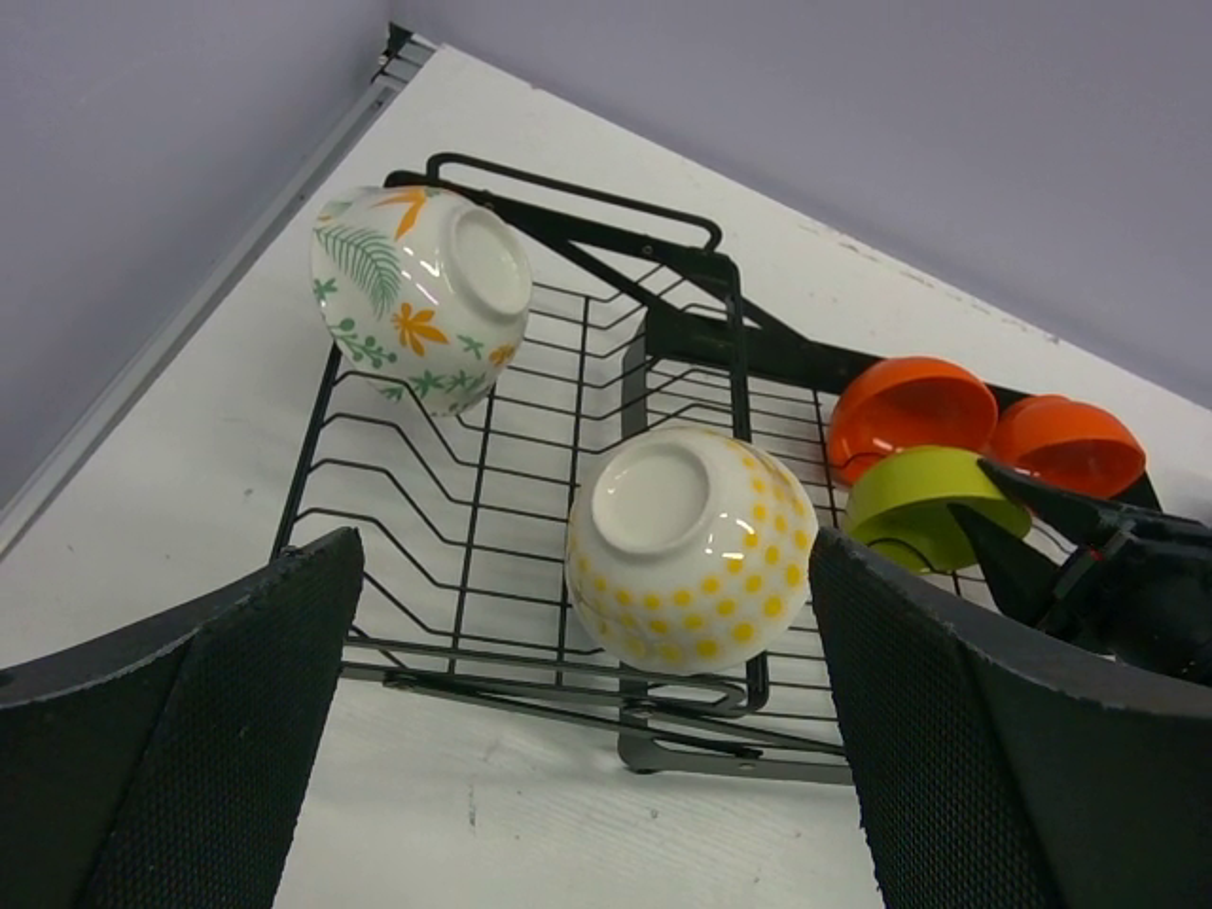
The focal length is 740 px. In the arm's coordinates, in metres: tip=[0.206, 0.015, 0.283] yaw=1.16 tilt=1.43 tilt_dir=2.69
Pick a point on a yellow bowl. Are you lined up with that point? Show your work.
Yellow bowl: at (898, 516)
Where the gripper would land if it went straight down: (435, 800)
Offset right in the picture ≈ 0.244 m
Offset up in the picture ≈ 0.154 m
Picture right, in the arm's axes = (cos(yaw), sin(yaw)) = (cos(1.16), sin(1.16)) = (0.399, 0.917)
Picture up, in the arm's axes = (-sin(yaw), cos(yaw)) = (-0.917, 0.399)
Move = offset right × picture right + offset up × picture up = 0.244 × (0.399, 0.917) + 0.154 × (-0.917, 0.399) = (-0.044, 0.285) m
Goal = tip + move = (0.206, 0.015) + (-0.044, 0.285) = (0.162, 0.300) m
Distance to move = √((-0.044)² + 0.285²) = 0.288 m
Lined up (within 0.02 m)? 0.288 ≥ 0.02, so no
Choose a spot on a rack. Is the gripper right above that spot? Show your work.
Rack: at (646, 336)
Where the gripper would land if it went straight down: (435, 800)
Offset right in the picture ≈ 0.088 m
Offset up in the picture ≈ 0.257 m
Picture right, in the arm's axes = (cos(yaw), sin(yaw)) = (cos(1.16), sin(1.16)) = (0.399, 0.917)
Picture up, in the arm's axes = (-sin(yaw), cos(yaw)) = (-0.917, 0.399)
Move = offset right × picture right + offset up × picture up = 0.088 × (0.399, 0.917) + 0.257 × (-0.917, 0.399) = (-0.201, 0.183) m
Goal = tip + move = (0.206, 0.015) + (-0.201, 0.183) = (0.005, 0.198) m
Distance to move = √((-0.201)² + 0.183²) = 0.272 m
Lined up (within 0.02 m)? 0.272 ≥ 0.02, so no
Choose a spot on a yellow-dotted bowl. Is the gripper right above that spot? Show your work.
Yellow-dotted bowl: at (692, 529)
Where the gripper would land if it went straight down: (435, 800)
Offset right in the picture ≈ 0.064 m
Offset up in the picture ≈ 0.067 m
Picture right, in the arm's axes = (cos(yaw), sin(yaw)) = (cos(1.16), sin(1.16)) = (0.399, 0.917)
Picture up, in the arm's axes = (-sin(yaw), cos(yaw)) = (-0.917, 0.399)
Move = offset right × picture right + offset up × picture up = 0.064 × (0.399, 0.917) + 0.067 × (-0.917, 0.399) = (-0.036, 0.085) m
Goal = tip + move = (0.206, 0.015) + (-0.036, 0.085) = (0.170, 0.100) m
Distance to move = √((-0.036)² + 0.085²) = 0.092 m
Lined up (within 0.02 m)? 0.092 ≥ 0.02, so no
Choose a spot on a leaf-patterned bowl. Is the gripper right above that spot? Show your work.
Leaf-patterned bowl: at (419, 273)
Where the gripper would land if it went straight down: (435, 800)
Offset right in the picture ≈ -0.047 m
Offset up in the picture ≈ 0.162 m
Picture right, in the arm's axes = (cos(yaw), sin(yaw)) = (cos(1.16), sin(1.16)) = (0.399, 0.917)
Picture up, in the arm's axes = (-sin(yaw), cos(yaw)) = (-0.917, 0.399)
Move = offset right × picture right + offset up × picture up = -0.047 × (0.399, 0.917) + 0.162 × (-0.917, 0.399) = (-0.167, 0.022) m
Goal = tip + move = (0.206, 0.015) + (-0.167, 0.022) = (0.039, 0.037) m
Distance to move = √((-0.167)² + 0.022²) = 0.168 m
Lined up (within 0.02 m)? 0.168 ≥ 0.02, so no
